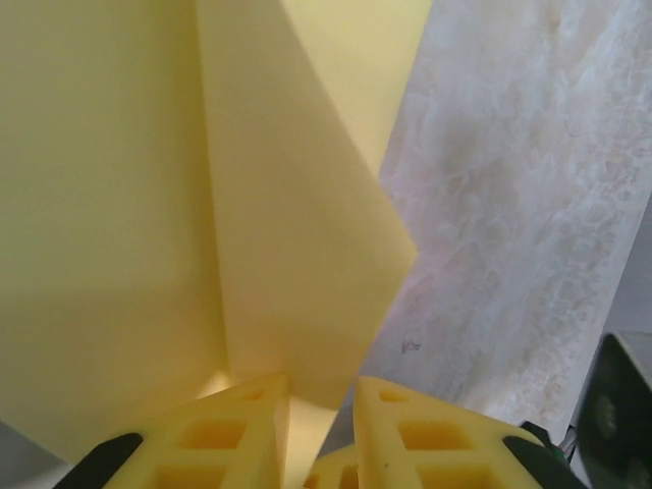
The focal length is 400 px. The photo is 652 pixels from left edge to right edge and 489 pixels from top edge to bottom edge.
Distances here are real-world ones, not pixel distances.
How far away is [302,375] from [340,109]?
0.066 meters

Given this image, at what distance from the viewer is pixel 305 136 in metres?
0.085

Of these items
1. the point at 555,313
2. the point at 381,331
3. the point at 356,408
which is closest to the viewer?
the point at 356,408

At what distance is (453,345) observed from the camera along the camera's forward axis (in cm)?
19.6

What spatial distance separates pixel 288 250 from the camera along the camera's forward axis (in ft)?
0.300

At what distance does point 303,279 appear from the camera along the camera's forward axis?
9.7cm

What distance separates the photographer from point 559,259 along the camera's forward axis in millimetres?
277

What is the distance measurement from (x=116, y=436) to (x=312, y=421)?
5.7 cm

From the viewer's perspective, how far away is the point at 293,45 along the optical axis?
78 mm

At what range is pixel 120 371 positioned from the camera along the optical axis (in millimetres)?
78

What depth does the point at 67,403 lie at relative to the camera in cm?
7.4

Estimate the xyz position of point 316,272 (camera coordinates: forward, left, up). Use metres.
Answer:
(0.100, 0.001, -0.006)

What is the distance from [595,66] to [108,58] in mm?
257

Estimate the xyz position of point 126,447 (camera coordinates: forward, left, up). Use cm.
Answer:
(5.9, 2.9, -3.0)

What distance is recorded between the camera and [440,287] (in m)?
0.170

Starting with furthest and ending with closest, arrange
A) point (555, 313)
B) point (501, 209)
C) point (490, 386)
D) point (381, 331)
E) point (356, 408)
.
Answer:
point (555, 313), point (490, 386), point (501, 209), point (381, 331), point (356, 408)

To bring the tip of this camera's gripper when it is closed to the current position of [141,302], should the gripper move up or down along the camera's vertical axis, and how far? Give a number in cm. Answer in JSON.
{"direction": "up", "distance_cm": 2.4}

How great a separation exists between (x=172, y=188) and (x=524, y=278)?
224 mm

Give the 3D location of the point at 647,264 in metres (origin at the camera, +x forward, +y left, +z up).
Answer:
(0.524, -0.433, -0.022)

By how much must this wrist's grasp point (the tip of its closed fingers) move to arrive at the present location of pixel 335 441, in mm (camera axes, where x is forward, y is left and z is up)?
(54, -5, -37)

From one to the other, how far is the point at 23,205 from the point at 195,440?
0.156 feet

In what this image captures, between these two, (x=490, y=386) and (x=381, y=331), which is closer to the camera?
(x=381, y=331)

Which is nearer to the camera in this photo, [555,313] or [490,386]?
[490,386]

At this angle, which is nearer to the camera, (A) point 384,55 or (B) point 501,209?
(A) point 384,55

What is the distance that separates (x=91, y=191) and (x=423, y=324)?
137 millimetres

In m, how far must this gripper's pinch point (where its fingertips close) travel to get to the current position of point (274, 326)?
0.019

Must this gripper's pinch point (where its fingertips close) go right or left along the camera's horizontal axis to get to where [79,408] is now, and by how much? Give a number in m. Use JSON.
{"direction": "left", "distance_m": 0.046}
